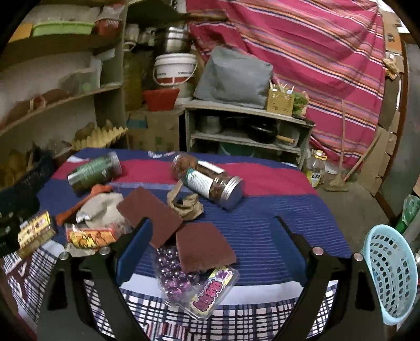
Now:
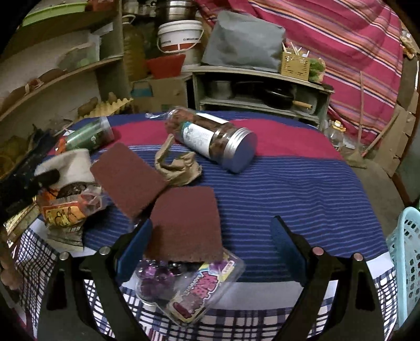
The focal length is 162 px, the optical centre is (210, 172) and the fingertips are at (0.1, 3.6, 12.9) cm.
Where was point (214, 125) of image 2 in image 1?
[212, 173]
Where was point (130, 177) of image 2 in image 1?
[153, 214]
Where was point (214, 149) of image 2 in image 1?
[213, 192]
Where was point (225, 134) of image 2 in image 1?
[222, 181]
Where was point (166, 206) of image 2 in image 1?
[183, 236]
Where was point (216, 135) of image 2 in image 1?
[215, 182]
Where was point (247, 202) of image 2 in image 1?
[239, 232]
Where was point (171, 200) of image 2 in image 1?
[187, 233]
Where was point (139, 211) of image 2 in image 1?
[163, 241]
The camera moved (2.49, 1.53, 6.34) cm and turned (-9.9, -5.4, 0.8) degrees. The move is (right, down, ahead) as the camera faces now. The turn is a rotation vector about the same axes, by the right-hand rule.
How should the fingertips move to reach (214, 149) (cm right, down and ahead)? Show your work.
Match in image 1: (213, 192)
Lens distortion: small
Corrected for the turn = (213, 192) rotated by (9.9, 5.4, -0.8) degrees = (228, 164)
Shift in y = 164 − 149 = 15 px
Pixels from centre = 164 − 172 = -8 px
Depth = (focal length × move down − pixels from centre × move ahead) ÷ shift = (162 × 1.53 − (-8) × 6.34) ÷ 15 = (247.86 − (-50.72)) ÷ 15 = 298.58 ÷ 15 = 19.9 cm
Right of the camera = (x − centre x) × depth ÷ focal length = (214 − 210) × 19.9 ÷ 162 = 0.5 cm
Down from the camera = (y − centre y) × depth ÷ focal length = (149 − 172) × 19.9 ÷ 162 = -2.8 cm
Offset = (right, down, depth) − fingertips = (0.5, -2.8, 19.9) − (0.1, 3.6, 12.9) = (0.4, -6.4, 7.0) cm
Would the fingertips close on that exact spot? no
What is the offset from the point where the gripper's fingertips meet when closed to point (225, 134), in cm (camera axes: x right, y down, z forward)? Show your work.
Match in image 1: (222, 181)
Lens distortion: small
Corrected for the turn = (222, 181) rotated by (9.9, 5.4, -0.8) degrees = (238, 153)
Shift in y = 153 − 134 = 19 px
Pixels from centre = 153 − 172 = -19 px
Depth = (focal length × move down − pixels from centre × move ahead) ÷ shift = (162 × 1.53 − (-19) × 6.34) ÷ 19 = (247.86 − (-120.46)) ÷ 19 = 368.32 ÷ 19 = 19.4 cm
Right of the camera = (x − centre x) × depth ÷ focal length = (225 − 210) × 19.4 ÷ 162 = 1.8 cm
Down from the camera = (y − centre y) × depth ÷ focal length = (134 − 172) × 19.4 ÷ 162 = -4.6 cm
Offset = (right, down, depth) − fingertips = (1.8, -4.6, 19.4) − (0.1, 3.6, 12.9) = (1.7, -8.2, 6.5) cm
Would the fingertips close on that exact spot? no
